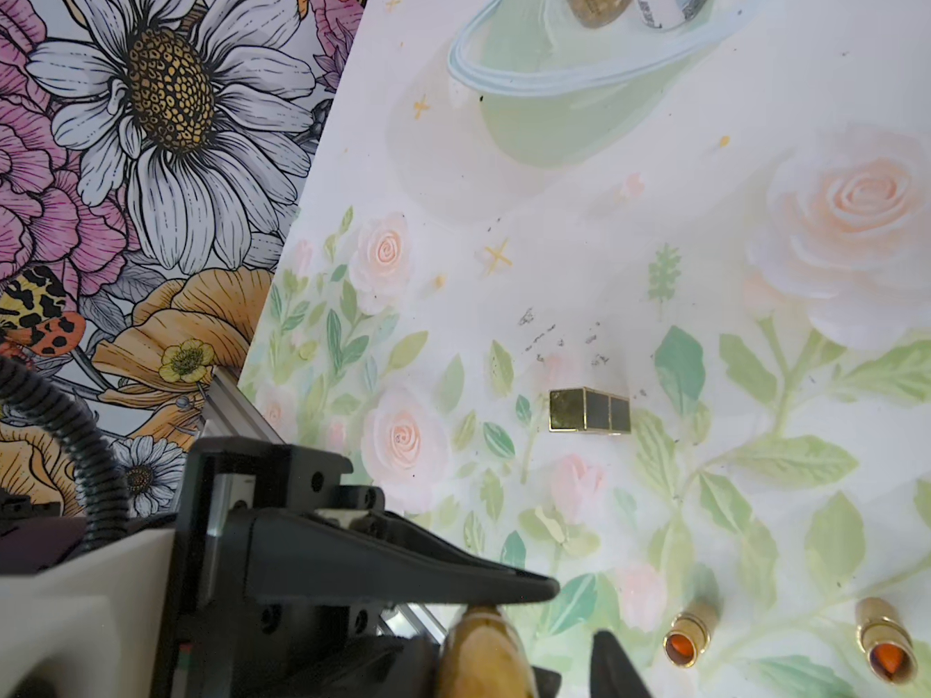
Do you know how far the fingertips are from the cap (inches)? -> About 0.6 in from the cap.
